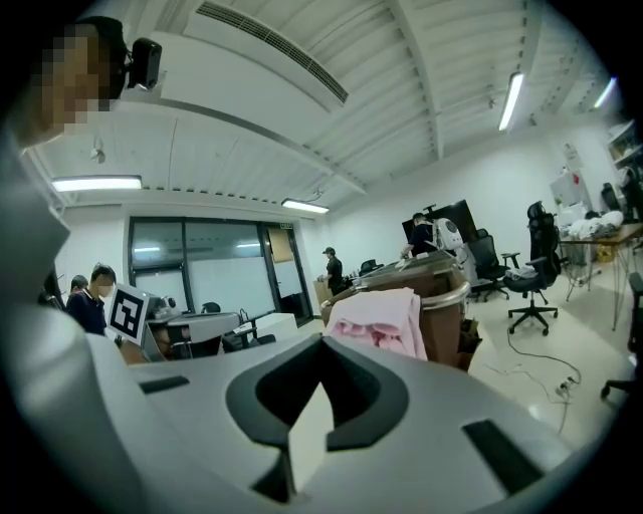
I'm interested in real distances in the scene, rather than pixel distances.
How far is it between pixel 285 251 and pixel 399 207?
2905 mm

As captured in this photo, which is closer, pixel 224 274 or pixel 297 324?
pixel 224 274

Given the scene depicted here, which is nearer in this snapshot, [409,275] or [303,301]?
[409,275]

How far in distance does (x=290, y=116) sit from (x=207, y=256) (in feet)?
8.707

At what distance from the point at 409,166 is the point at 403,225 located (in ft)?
4.847

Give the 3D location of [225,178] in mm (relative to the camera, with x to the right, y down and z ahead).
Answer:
(-1536, -1252, 2070)

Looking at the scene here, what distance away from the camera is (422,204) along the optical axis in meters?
2.755

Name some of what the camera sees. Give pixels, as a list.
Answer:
- cloth [379, 323]

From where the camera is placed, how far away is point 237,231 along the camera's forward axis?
306.3 cm

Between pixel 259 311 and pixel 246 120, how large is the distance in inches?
125.90

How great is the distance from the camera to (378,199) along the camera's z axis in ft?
10.921

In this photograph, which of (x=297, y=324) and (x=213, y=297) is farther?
(x=297, y=324)

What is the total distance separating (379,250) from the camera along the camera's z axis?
11.321 feet

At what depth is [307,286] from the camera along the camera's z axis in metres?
3.944

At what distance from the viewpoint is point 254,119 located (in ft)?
3.481

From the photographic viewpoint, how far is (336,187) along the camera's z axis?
10.718 ft

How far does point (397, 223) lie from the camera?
3.130 metres

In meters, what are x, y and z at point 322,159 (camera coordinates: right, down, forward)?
(0.025, -1.544, 2.193)
